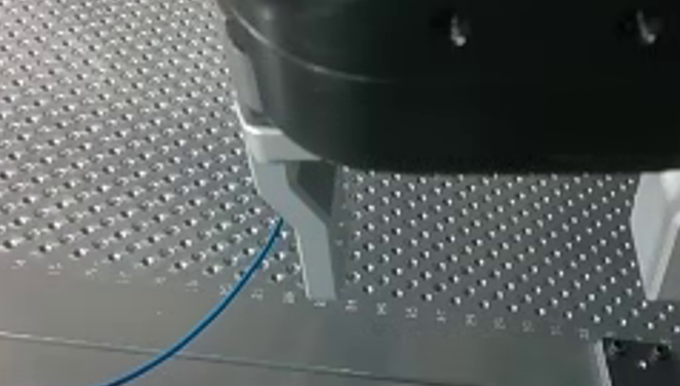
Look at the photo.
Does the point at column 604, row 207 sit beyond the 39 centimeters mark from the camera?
yes
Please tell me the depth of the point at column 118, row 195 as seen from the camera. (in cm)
59.7 centimeters
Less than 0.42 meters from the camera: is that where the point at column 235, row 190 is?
no
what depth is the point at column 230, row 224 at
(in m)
0.594 meters
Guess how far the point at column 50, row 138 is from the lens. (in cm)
62.9 centimeters
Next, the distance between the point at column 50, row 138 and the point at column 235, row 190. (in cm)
13.1 centimeters
